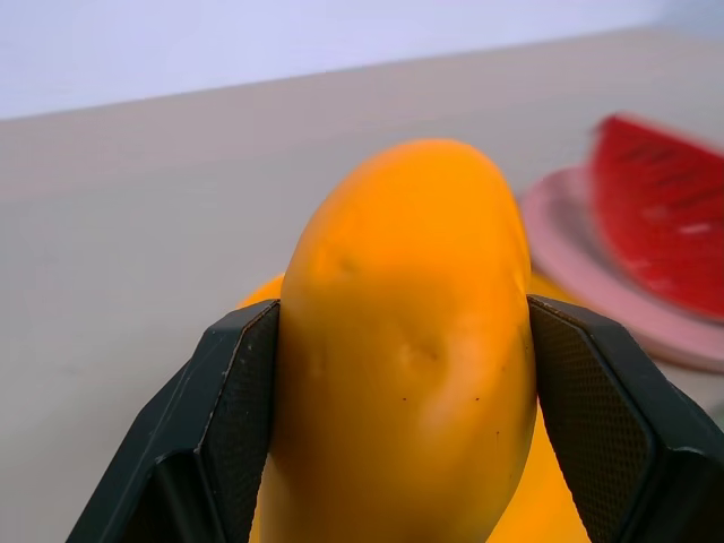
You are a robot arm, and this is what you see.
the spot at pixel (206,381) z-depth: 7 cm
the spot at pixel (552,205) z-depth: 33 cm
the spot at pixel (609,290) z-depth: 27 cm
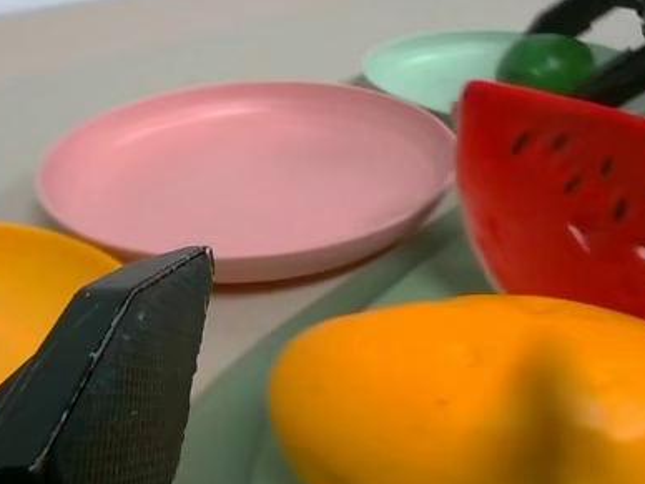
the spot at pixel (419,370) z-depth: 13 cm
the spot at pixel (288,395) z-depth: 15 cm
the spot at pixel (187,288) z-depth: 9 cm
